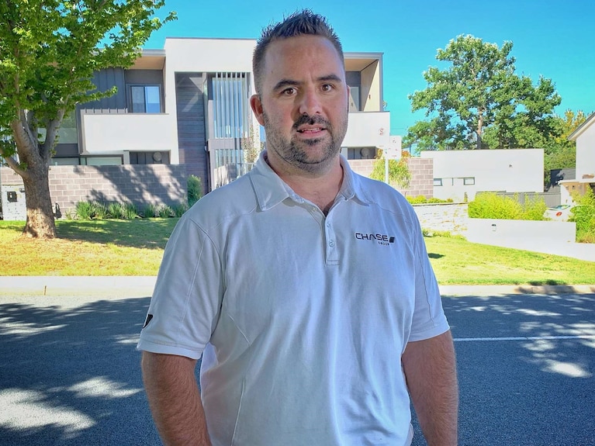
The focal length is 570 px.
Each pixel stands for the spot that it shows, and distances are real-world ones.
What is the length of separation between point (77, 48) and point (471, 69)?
46674mm

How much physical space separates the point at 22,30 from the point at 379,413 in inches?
456

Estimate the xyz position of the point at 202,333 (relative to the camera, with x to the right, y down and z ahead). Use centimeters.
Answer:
(-28, 32, 168)

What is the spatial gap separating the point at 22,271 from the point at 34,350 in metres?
6.10

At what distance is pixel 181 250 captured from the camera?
5.46 ft

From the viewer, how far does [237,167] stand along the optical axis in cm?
2047

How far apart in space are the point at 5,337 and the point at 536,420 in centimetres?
625

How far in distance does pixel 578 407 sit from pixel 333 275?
4.17 metres

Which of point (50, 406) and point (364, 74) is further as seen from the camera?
point (364, 74)

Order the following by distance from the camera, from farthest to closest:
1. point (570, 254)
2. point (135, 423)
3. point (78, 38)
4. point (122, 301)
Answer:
1. point (570, 254)
2. point (78, 38)
3. point (122, 301)
4. point (135, 423)

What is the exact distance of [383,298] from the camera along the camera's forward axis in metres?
1.73

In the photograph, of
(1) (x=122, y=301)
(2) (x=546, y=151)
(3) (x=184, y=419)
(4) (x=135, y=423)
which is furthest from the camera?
(2) (x=546, y=151)

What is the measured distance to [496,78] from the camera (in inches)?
2014

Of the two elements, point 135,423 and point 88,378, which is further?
point 88,378

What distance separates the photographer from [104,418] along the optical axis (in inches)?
181

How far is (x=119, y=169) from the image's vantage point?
733 inches

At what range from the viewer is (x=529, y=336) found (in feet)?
24.5

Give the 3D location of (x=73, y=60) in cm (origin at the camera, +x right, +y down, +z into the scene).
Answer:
(-496, -360, 1259)

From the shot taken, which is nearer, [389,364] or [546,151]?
[389,364]

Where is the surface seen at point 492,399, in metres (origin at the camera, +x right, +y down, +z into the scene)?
(1.75, 1.59, 5.10)

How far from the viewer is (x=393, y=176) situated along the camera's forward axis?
23.0 m

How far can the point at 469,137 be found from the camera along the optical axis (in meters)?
54.6

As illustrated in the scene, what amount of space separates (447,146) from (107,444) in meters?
54.5
